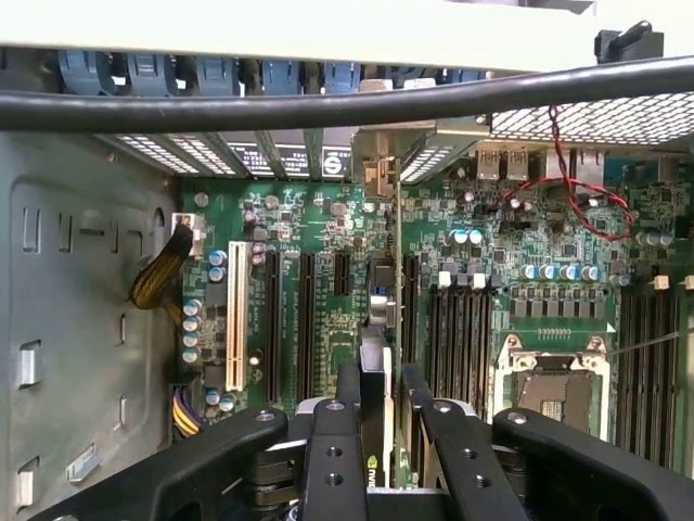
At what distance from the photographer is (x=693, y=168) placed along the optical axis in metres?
0.272

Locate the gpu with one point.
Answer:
[376,337]

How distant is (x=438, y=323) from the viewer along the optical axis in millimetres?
259

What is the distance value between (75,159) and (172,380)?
0.142 meters

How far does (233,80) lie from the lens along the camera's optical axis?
13.5 centimetres

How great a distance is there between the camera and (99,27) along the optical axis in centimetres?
10.1

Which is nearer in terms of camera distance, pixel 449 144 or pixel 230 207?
pixel 449 144

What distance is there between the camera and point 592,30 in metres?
0.112

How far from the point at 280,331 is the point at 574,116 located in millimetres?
186

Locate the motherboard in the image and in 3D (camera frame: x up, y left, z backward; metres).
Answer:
(315,213), at (0.032, 0.019, -0.259)

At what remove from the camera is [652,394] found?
271mm

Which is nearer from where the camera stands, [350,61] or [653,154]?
[350,61]

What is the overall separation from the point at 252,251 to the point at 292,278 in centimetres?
2.9

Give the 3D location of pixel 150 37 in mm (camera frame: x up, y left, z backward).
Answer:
(55, 47, -102)

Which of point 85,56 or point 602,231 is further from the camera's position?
point 602,231

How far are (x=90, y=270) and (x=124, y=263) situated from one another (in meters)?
0.029

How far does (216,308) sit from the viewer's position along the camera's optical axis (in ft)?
0.837

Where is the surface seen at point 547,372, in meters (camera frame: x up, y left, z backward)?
(-0.067, -0.126, -0.266)

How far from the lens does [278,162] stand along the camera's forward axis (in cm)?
21.2
